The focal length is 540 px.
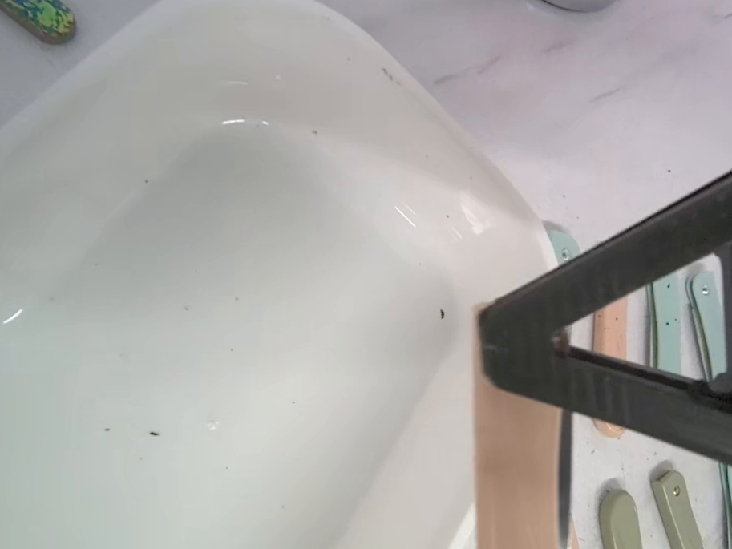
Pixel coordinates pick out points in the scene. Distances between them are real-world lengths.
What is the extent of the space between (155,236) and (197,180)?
2.5 centimetres

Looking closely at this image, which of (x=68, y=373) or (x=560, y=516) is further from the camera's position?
(x=68, y=373)

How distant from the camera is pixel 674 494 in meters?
0.281

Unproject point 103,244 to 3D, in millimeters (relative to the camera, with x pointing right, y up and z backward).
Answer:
(-84, 8, -217)

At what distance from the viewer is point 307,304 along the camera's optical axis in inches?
9.26

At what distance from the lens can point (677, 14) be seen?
0.346 m

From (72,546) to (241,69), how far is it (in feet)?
0.538

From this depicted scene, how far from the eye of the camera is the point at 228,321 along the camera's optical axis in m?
0.225

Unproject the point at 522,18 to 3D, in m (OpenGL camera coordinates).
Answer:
(0.088, 0.133, -0.298)

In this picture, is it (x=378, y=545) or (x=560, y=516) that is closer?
(x=560, y=516)

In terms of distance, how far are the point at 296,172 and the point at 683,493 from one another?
0.892 ft

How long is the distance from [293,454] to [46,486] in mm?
75

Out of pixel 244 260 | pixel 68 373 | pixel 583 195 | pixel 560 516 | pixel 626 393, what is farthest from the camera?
pixel 583 195

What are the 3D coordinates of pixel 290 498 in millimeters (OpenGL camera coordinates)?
(-27, -83, -222)

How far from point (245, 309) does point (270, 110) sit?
0.076 metres

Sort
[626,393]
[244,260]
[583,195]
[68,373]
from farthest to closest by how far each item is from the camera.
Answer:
[583,195] > [244,260] > [68,373] > [626,393]

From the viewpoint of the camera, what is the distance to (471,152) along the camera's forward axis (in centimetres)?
20.7

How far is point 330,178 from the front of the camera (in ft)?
0.809

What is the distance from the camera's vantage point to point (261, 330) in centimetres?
22.8

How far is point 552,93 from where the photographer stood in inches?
11.80

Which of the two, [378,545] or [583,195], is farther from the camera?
[583,195]

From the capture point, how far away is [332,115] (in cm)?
23.9

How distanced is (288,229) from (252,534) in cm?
11.1
